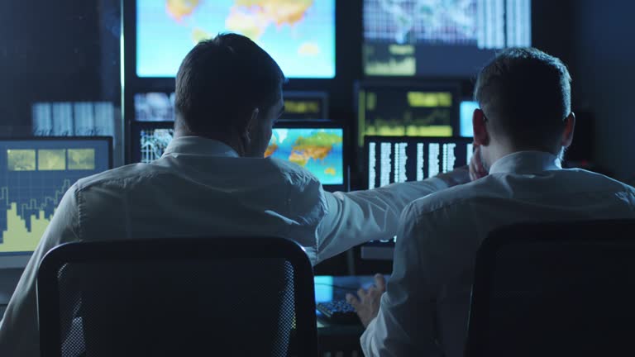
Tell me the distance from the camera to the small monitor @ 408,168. roughly 2.36 meters
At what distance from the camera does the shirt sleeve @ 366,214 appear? roughly 1.97 meters
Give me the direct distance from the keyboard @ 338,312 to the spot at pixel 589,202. roughly 0.63 meters
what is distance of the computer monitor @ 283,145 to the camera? roughly 2.38 meters
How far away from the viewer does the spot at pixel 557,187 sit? roughly 1.66 meters
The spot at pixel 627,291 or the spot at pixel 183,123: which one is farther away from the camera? the spot at pixel 183,123
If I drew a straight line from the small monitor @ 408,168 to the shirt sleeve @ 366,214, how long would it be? roughly 0.43 meters
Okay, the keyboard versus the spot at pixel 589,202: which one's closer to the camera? the spot at pixel 589,202
